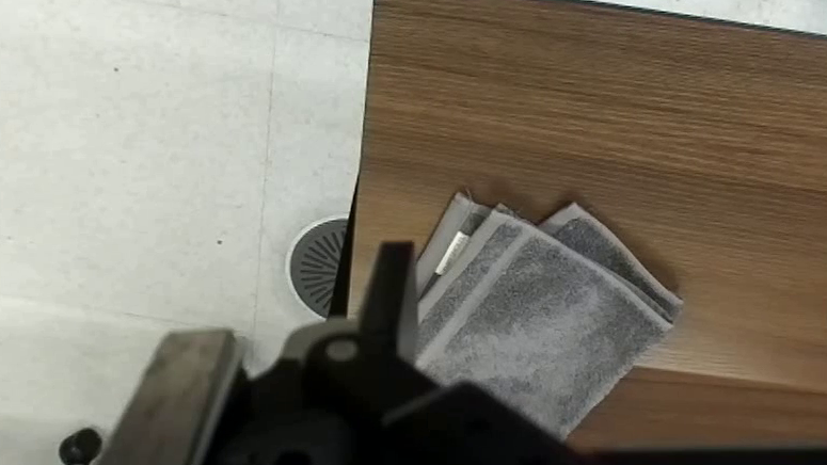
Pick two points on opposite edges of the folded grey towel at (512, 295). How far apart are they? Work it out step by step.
Physical size ≈ 19.9 cm
Opposite edges: (424, 251), (638, 358)
Size in the image = √((638 − 424)² + (358 − 251)²) = 239 px
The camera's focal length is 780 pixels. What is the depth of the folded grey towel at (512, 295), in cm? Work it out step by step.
Distance = focal length × physical size ÷ size in the image = 780 × 19.9 ÷ 239 = 64.9 cm
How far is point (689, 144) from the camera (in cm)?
56.1
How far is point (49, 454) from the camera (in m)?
1.662
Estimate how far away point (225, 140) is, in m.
1.312
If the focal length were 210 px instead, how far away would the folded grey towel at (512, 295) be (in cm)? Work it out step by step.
Distance = focal length × physical size ÷ size in the image = 210 × 19.9 ÷ 239 = 17.5 cm
